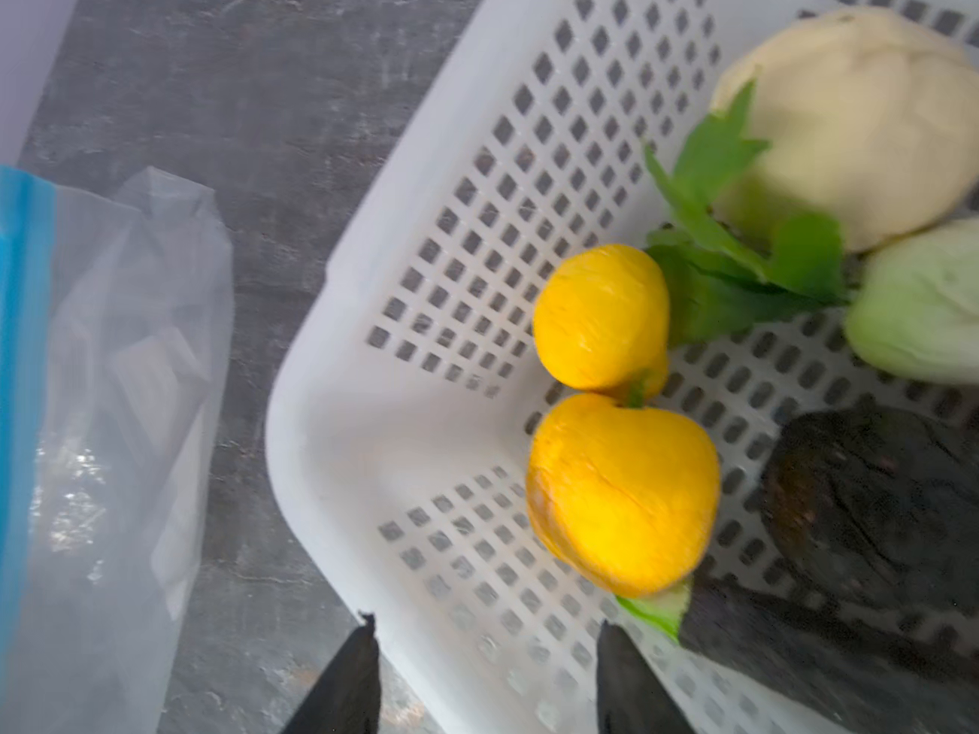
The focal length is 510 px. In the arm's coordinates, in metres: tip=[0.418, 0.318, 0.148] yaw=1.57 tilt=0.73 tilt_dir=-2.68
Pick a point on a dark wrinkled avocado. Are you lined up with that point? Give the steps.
Dark wrinkled avocado: at (911, 512)
Where the gripper would land if lowered straight down: (567, 572)
Offset right in the picture ~ 0.092 m
Offset up in the picture ~ 0.020 m
Picture right, in the arm's axes = (cos(yaw), sin(yaw)) = (cos(1.57), sin(1.57)) = (0.001, 1.000)
Picture up, in the arm's axes = (-sin(yaw), cos(yaw)) = (-1.000, 0.001)
Move = offset right * picture right + offset up * picture up = 0.092 * (0.001, 1.000) + 0.020 * (-1.000, 0.001) = (-0.020, 0.092) m
Goal = tip + move = (0.418, 0.318) + (-0.020, 0.092) = (0.398, 0.410) m
Length of the move = sqrt((-0.020)**2 + 0.092**2) = 0.094 m
Lined up (within 0.02 m)? 0.094 >= 0.02, so no
